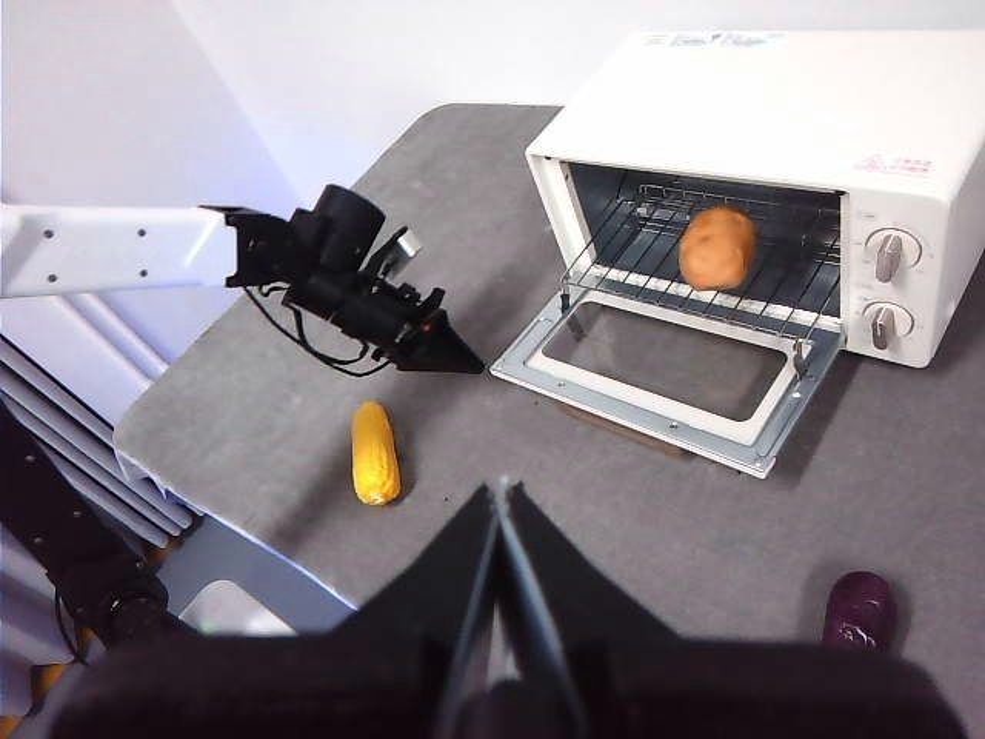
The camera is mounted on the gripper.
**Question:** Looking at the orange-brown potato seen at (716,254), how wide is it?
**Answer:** 62mm

